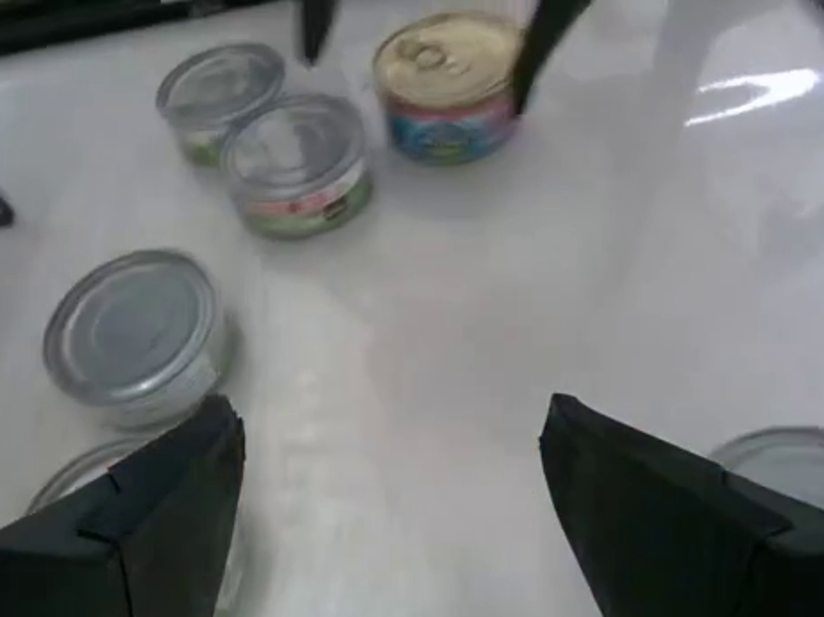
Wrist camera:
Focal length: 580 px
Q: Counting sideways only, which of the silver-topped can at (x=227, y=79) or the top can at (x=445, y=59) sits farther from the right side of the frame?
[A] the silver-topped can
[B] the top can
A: [A]
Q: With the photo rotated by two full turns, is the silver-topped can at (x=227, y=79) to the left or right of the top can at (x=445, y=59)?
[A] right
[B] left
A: [B]
